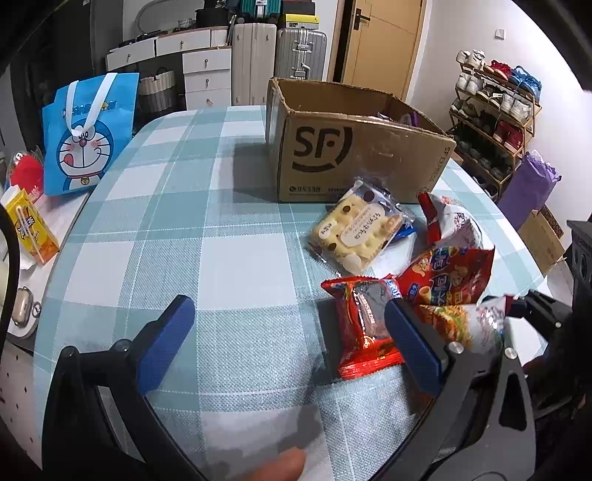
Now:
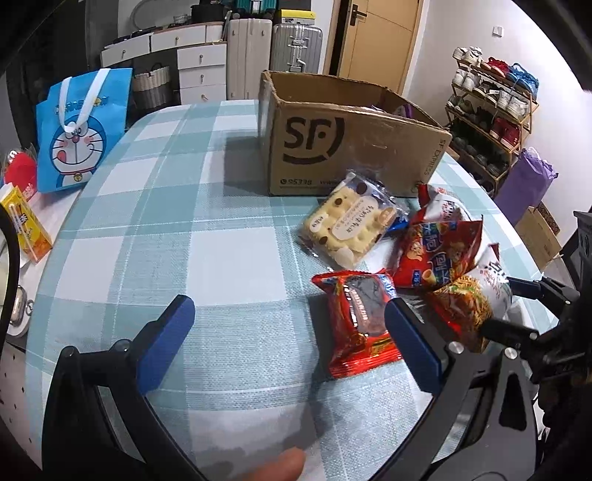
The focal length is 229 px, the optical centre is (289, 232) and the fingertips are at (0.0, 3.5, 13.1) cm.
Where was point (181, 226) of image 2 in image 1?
[191, 232]
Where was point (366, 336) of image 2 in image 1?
[373, 339]
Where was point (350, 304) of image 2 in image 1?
[359, 308]
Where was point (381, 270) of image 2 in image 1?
[388, 276]
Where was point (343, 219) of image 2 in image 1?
[351, 226]
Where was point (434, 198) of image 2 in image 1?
[442, 211]
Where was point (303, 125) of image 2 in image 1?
[313, 134]
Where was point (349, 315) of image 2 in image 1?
[357, 319]
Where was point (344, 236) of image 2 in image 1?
[352, 243]
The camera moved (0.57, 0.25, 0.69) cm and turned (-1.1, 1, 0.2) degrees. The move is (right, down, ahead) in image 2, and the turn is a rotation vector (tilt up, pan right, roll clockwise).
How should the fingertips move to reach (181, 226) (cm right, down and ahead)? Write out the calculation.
Match in image 1: (191, 232)
Lens distortion: small
With the camera's turn undone = (191, 232) rotated by (1.1, -1, -0.2) degrees = (186, 228)
Disparity in x = 186 - 181 = 5 px, too small to triangulate
Depth by eye ~ 25.1 cm
Right of the camera ~ -12.9 cm
Down from the camera ~ -0.8 cm
Offset = (right, down, depth) - fingertips = (-12.9, -0.8, 25.1) - (0.0, 3.5, 13.1) = (-12.9, -4.3, 12.0) cm
Between the fingers? no
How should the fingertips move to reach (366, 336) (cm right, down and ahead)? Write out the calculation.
Match in image 1: (373, 339)
Lens distortion: too large to triangulate
Depth by eye ~ 15.1 cm
Right of the camera ~ 5.7 cm
Down from the camera ~ 7.8 cm
Offset = (right, down, depth) - fingertips = (5.7, 7.8, 15.1) - (0.0, 3.5, 13.1) = (5.7, 4.3, 2.0) cm
Between the fingers? no
